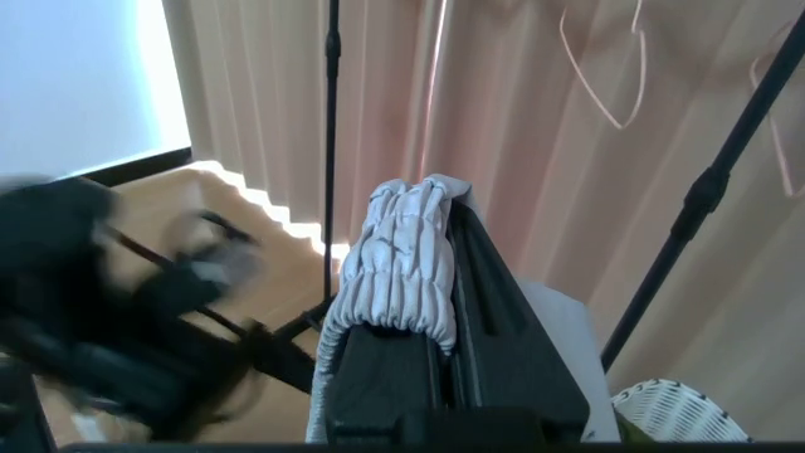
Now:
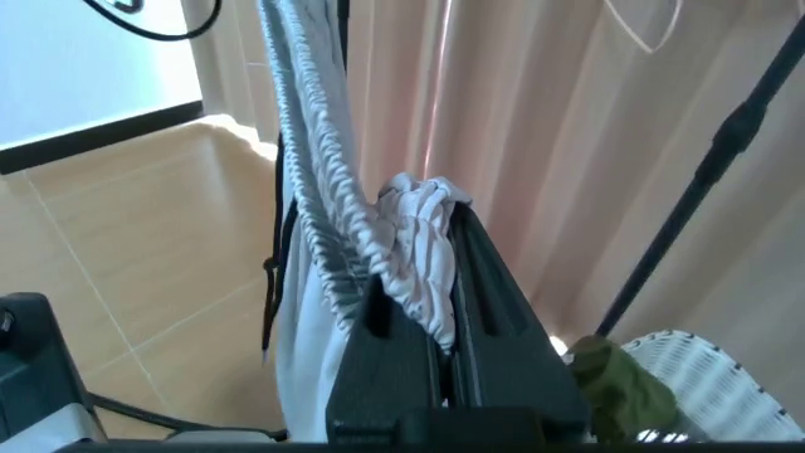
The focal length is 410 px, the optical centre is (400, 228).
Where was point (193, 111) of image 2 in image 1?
[182, 157]
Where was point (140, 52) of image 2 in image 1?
[133, 100]
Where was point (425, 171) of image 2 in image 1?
hidden
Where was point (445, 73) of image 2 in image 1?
[432, 129]
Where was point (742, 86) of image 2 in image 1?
[708, 147]
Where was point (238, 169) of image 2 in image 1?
[227, 214]
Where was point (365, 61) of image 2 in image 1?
[355, 114]
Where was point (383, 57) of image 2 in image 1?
[372, 113]
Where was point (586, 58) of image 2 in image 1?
[564, 118]
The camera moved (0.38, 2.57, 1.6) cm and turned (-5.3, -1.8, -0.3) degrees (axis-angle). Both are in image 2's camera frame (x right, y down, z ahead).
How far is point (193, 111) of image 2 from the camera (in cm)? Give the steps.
In image 1: (182, 157)
Lens distortion: small
Corrected for the turn = (182, 157) rotated by (5.3, 1.8, 0.3) degrees = (194, 118)
Shift in y = 118 - 111 = 7 px, too small to triangulate
Depth by eye ≈ 197.8 cm
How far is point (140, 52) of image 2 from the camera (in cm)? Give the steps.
In image 1: (133, 100)
Lens distortion: small
Corrected for the turn = (133, 100) rotated by (5.3, 1.8, 0.3) degrees = (143, 59)
Shift in y = 59 - 52 = 7 px, too small to triangulate
Depth by eye ≈ 174.3 cm
